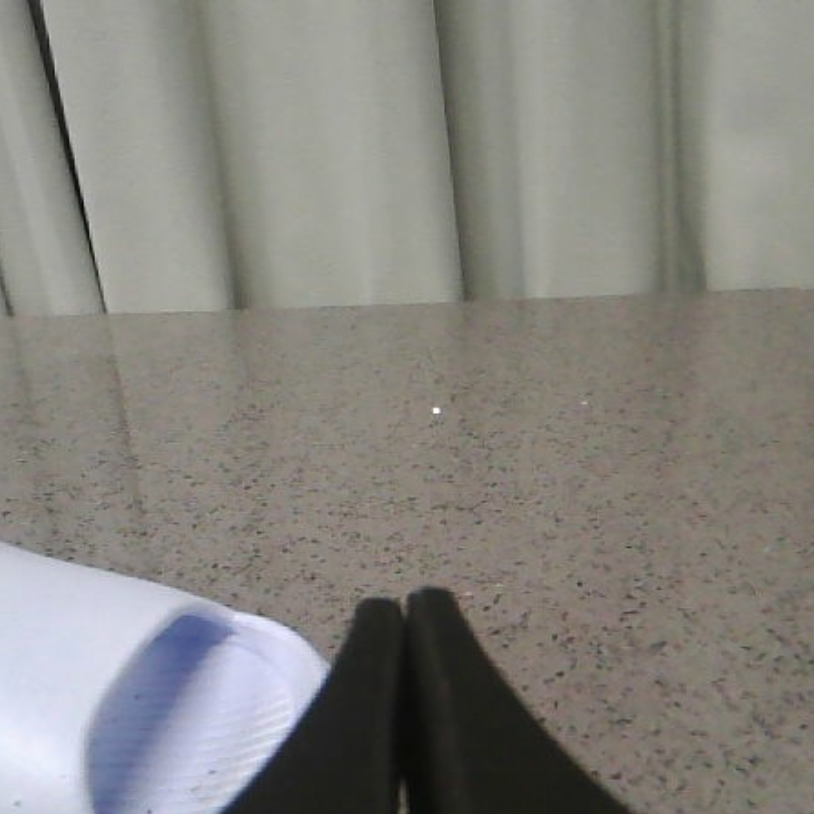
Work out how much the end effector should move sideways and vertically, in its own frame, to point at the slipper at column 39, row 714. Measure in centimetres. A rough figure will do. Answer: To center the slipper at column 39, row 714 on the tool axis, the gripper moves 8 centimetres left and 5 centimetres down.
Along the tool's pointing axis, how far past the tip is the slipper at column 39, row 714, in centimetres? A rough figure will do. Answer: Approx. 6 centimetres.
